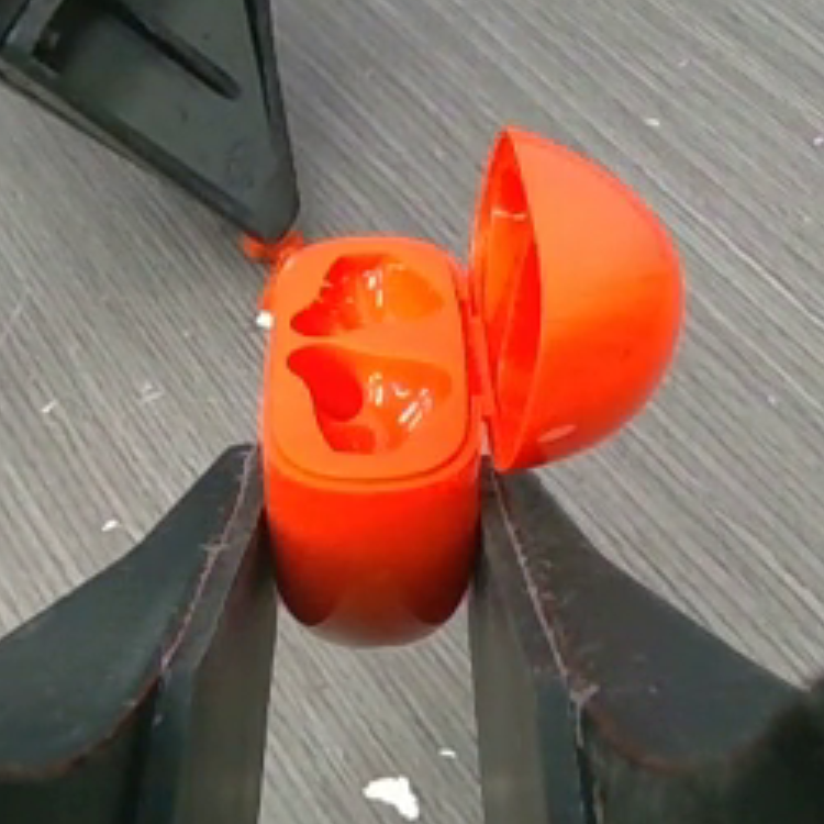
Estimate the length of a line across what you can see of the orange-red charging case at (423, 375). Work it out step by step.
Physical span ≈ 4.8 cm
Endpoints: (272, 540), (609, 174)
Span in the image = √((609 − 272)² + (540 − 174)²) = 498 px
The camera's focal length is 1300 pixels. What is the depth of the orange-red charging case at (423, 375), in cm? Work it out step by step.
Depth = focal length × physical span / span in the image = 1300 × 4.8 / 498 = 12.5 cm
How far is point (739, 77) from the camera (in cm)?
34.6
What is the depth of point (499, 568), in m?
0.11
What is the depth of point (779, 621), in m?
0.26
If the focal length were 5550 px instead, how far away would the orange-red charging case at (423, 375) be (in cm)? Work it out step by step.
Depth = focal length × physical span / span in the image = 5550 × 4.8 / 498 = 53.5 cm
